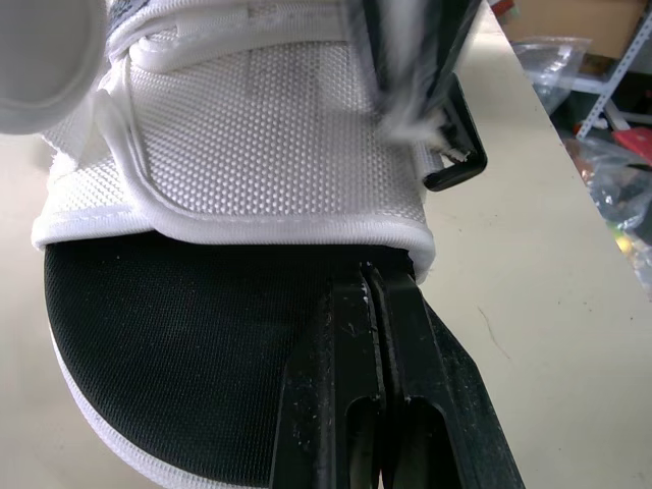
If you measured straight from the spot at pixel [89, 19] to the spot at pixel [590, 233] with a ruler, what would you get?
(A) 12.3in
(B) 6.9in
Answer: B
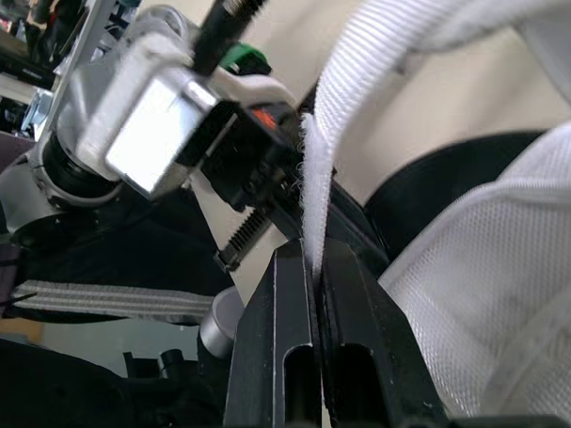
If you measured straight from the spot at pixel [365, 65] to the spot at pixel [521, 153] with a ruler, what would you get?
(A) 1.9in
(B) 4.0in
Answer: B
